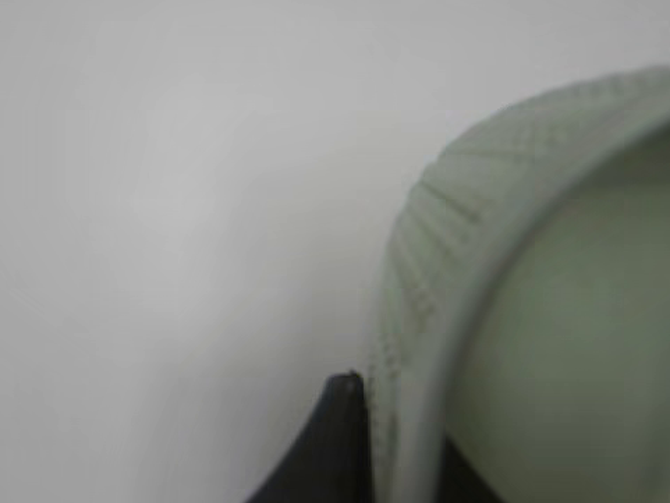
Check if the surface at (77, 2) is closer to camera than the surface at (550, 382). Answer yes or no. no
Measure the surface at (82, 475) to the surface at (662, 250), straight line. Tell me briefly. Somewhere around 7.9 in.
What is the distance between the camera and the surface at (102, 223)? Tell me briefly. Approximately 9.6 in.
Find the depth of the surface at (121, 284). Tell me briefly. It's 9.6 in away.
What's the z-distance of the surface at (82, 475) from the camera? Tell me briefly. It's about 9.5 in away.
